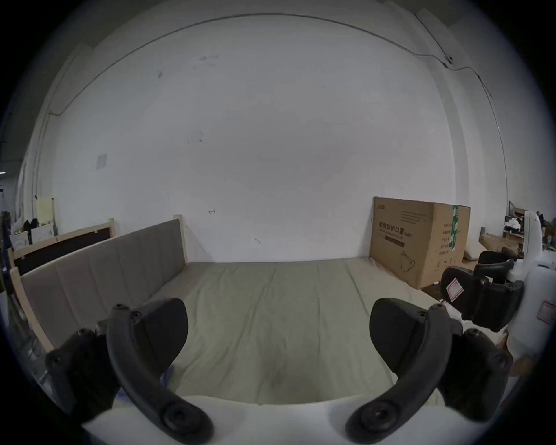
How far away does point (414, 223) sit from the point where this was shot? Measure in inches. Round it. Digits only.
Answer: 29
How far is point (136, 171) from where the picture was taken? Measure in inches. Round it. Digits only.
Answer: 41
How far does the camera sit from point (353, 186)? Measure in inches. Round it. Digits only.
Answer: 46
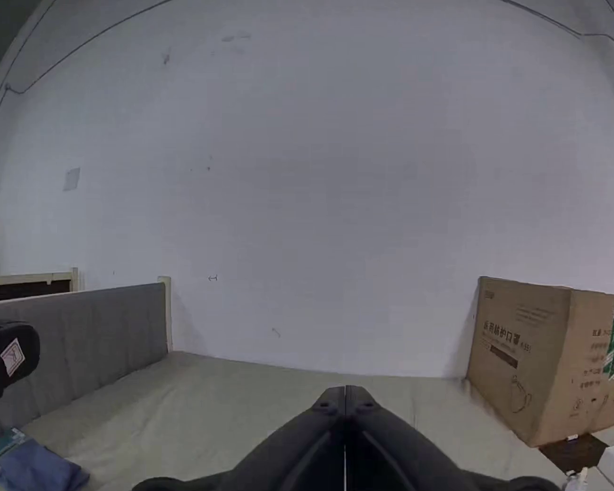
How far away does point (371, 325) sit from the point where this was shot? Measure in inches. Round it. Digits only.
Answer: 44
How far is point (393, 213) from where the picture was taken? Measure in inches. Round it. Digits only.
Answer: 45
How far does the camera sit from point (196, 445)? Measure in inches. Round it. Digits only.
Answer: 21
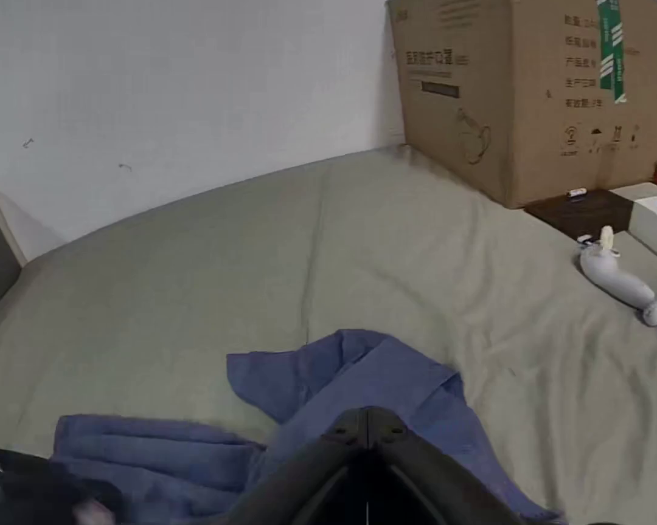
How far away does point (161, 260) sit from the point where this was shot? Measure in inches. Round it. Digits only.
Answer: 27
How far is point (302, 377) from where the picture was taken? Measure in inches. Round it. Digits only.
Answer: 14
How far does the camera sit from point (174, 140)? Measure in inches. Round it. Digits only.
Answer: 39
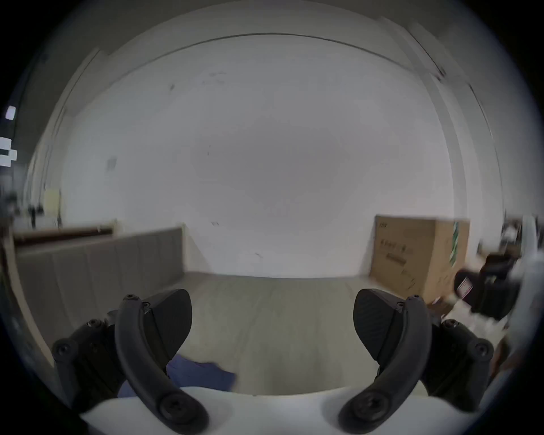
How far away does point (348, 196) sit from the point where this was shot? Measure in inches. Round it. Digits only.
Answer: 45
How far is point (206, 344) from where the picture was taken? Measure in inches. Round it. Digits only.
Answer: 16
How far does the camera sit from point (406, 213)? Measure in inches. Round it. Digits only.
Answer: 45
